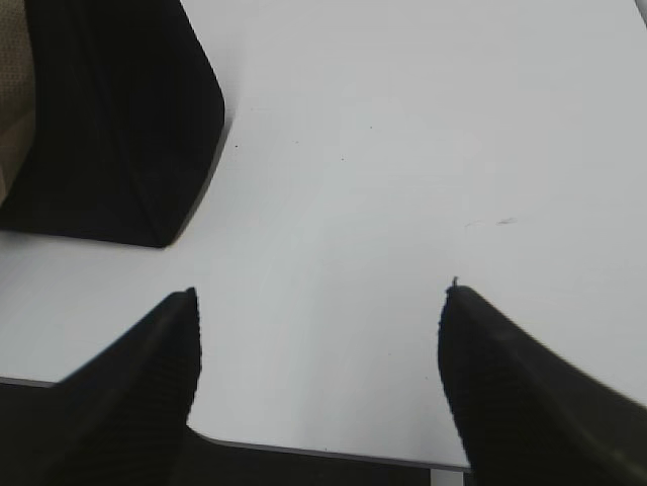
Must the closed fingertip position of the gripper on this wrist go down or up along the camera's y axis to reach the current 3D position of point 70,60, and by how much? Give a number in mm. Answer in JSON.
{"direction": "up", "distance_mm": 119}

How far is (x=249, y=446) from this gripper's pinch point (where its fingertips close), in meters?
0.221

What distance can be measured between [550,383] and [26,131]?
345 millimetres

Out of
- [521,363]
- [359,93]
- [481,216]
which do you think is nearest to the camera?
[521,363]

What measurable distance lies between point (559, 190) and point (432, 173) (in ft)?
0.339

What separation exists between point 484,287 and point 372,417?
12.5cm

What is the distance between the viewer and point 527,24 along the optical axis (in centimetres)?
54.6

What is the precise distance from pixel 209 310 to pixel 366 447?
14.3cm

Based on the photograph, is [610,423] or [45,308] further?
[45,308]

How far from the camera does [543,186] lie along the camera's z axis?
0.414m

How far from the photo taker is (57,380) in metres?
0.335

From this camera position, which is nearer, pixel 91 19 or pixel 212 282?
pixel 91 19

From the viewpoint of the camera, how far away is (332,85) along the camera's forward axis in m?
0.501

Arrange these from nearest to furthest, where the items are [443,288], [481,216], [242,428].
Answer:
[242,428] < [443,288] < [481,216]

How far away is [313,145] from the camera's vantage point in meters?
0.453

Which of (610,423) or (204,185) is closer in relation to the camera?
(610,423)

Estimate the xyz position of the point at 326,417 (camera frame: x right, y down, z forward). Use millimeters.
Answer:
(0, 121, 313)

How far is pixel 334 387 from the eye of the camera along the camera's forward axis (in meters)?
0.324

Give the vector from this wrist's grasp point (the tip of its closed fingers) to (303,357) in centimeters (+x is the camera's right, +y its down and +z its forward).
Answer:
(-1.4, 6.5, 21.5)

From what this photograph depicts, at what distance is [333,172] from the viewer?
1.420 ft

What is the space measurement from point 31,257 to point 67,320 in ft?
0.231

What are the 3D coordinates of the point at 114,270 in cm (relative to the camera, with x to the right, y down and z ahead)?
(-16.2, 3.5, 38.3)

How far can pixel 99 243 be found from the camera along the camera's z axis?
1.307 ft

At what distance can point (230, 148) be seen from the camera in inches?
17.92

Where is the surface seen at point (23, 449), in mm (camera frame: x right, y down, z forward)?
(-38, 28, 62)

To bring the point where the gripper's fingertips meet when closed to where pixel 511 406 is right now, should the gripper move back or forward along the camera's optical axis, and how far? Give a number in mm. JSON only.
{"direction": "back", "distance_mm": 38}

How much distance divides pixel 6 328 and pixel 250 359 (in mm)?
180
